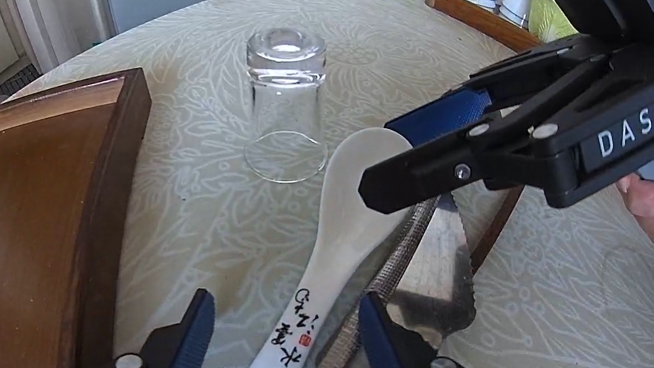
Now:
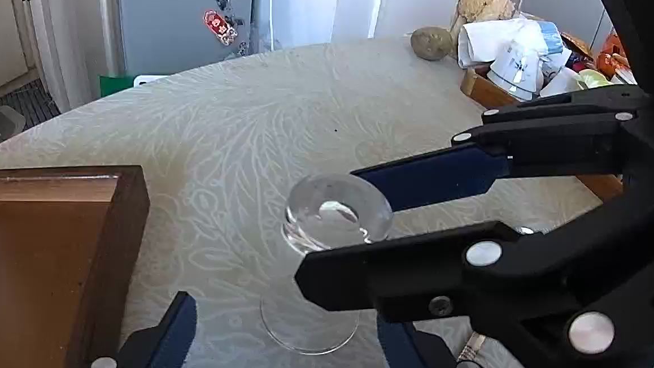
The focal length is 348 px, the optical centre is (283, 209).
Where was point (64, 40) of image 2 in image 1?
[53, 20]
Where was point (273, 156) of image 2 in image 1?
hidden
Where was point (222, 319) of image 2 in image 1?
[213, 165]
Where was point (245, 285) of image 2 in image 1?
[231, 141]
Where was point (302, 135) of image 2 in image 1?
hidden
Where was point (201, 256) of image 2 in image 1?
[195, 127]
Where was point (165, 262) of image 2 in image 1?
[166, 136]
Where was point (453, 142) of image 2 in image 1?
moved
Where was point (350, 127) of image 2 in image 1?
[318, 33]
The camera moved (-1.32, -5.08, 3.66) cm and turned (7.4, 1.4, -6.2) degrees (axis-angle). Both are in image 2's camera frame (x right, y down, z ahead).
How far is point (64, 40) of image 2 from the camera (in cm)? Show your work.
Match in image 1: (53, 20)
Lens distortion: too large to triangulate
Estimated depth ≈ 83.0 cm
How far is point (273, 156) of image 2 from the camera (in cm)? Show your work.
Match in image 1: hidden, so can't triangulate
Estimated depth ≈ 22.2 cm
